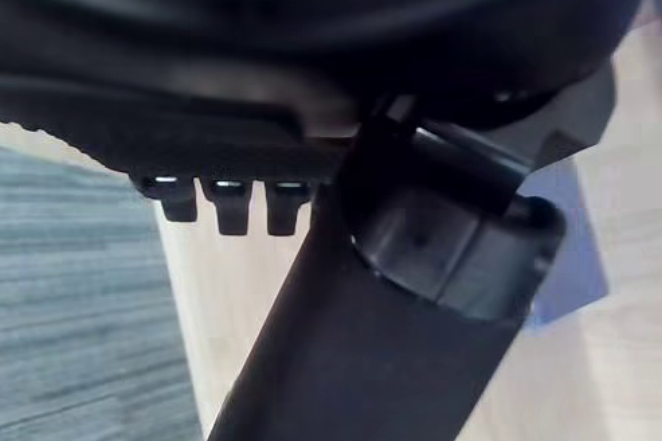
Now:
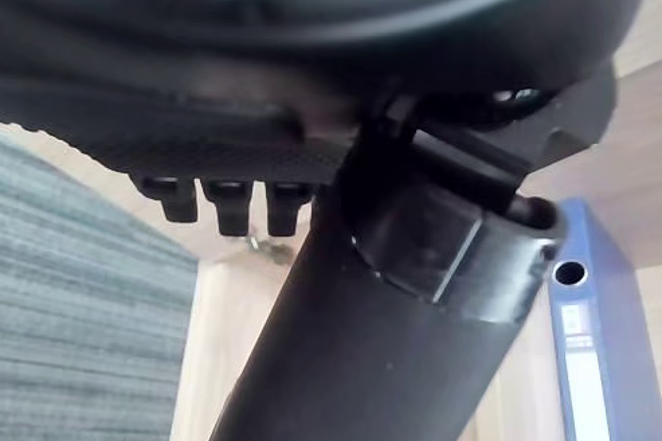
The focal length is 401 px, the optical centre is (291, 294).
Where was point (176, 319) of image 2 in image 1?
[152, 247]
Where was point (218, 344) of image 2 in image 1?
[196, 259]
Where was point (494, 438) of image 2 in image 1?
hidden
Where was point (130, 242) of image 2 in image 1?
[80, 190]
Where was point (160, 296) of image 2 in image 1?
[128, 232]
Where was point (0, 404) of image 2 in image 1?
[34, 362]
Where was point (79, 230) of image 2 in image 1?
[28, 194]
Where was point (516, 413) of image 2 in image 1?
hidden
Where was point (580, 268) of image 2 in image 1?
hidden
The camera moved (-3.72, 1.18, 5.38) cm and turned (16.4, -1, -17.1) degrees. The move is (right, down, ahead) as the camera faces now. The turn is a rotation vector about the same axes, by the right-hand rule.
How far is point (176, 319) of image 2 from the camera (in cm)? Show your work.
Same point in image 1: (152, 247)
Lens distortion: small
With the camera's turn undone = (152, 247) rotated by (-16.4, 1, 17.1) degrees = (163, 323)
Shift in x = 163 − 176 = -13 px
Pixels from centre = 163 − 291 = -128 px
Depth = (focal length × move right − pixels from centre × move ahead) / shift = (401 × (-3.72) − (-128) × 5.38) / (-13) = (-1491.72 − (-688.64)) / (-13) = -803.08 / (-13) = 61.8 cm
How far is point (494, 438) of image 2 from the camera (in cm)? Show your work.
Same point in image 1: hidden, so can't triangulate
Estimated depth ≈ 26.0 cm
